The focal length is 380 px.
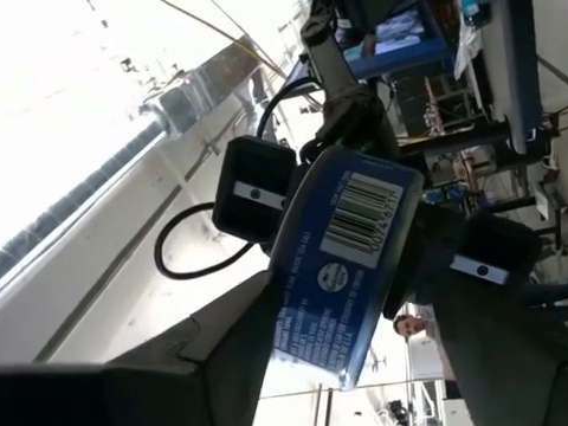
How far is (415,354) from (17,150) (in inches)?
173.02

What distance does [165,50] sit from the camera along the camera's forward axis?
10.546 ft

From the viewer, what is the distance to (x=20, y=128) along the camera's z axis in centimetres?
219.5

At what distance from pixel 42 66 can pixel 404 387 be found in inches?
184.43

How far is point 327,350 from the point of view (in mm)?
106

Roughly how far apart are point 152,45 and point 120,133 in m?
0.942

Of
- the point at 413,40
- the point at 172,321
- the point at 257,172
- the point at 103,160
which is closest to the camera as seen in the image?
the point at 257,172

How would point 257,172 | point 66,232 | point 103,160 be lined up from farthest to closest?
point 103,160 > point 66,232 > point 257,172

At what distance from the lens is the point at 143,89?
2977 millimetres

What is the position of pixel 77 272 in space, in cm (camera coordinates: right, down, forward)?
(-116.4, 34.1, 227.9)

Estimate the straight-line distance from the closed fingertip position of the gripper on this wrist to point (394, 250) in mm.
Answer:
15

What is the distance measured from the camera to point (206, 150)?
3693 mm

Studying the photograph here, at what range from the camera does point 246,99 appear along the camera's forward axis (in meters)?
4.230

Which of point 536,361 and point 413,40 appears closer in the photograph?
point 536,361

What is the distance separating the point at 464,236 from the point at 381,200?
111 millimetres

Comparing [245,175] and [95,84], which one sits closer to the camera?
[245,175]

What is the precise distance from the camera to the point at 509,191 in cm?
445.5

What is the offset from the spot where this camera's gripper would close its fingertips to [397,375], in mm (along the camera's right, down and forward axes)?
(1362, 1968, 4422)

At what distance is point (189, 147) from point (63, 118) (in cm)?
114.8

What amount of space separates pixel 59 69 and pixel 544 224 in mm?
4614

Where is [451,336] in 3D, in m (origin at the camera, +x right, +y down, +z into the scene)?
(0.041, 0.030, 0.089)

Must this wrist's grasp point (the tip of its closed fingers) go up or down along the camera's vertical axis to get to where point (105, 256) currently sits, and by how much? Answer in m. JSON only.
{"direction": "down", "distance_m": 0.250}

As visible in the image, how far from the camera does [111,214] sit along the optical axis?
8.443 feet

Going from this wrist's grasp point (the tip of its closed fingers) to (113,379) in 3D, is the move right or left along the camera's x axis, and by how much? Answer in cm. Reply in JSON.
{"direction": "left", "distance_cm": 3.7}

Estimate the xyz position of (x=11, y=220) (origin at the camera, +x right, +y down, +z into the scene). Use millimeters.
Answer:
(-1267, 37, 1904)

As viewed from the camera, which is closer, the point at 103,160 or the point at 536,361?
the point at 536,361

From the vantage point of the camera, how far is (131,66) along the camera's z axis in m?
2.915
